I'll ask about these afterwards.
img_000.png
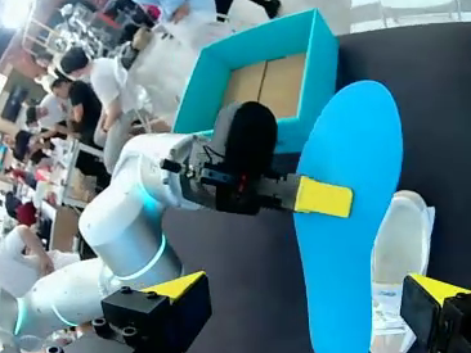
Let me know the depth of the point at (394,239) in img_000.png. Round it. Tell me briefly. Somewhere near 33cm.
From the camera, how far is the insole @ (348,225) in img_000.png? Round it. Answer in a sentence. It's 18cm away.
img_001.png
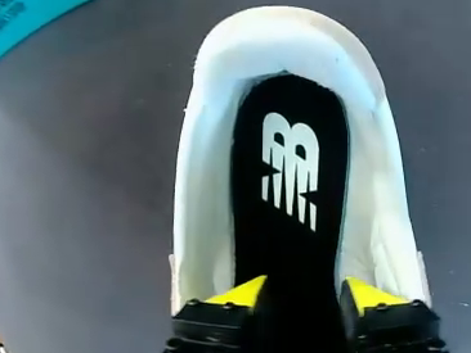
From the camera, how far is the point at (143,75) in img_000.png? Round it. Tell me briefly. Close to 351cm.
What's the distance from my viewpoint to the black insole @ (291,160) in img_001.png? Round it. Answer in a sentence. It's 13cm away.
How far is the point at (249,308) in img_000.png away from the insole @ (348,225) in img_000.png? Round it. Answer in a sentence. That's roughly 45cm.
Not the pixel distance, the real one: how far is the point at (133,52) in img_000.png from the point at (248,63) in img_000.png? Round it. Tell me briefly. Just about 398cm.
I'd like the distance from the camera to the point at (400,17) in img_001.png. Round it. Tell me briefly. Close to 14cm.
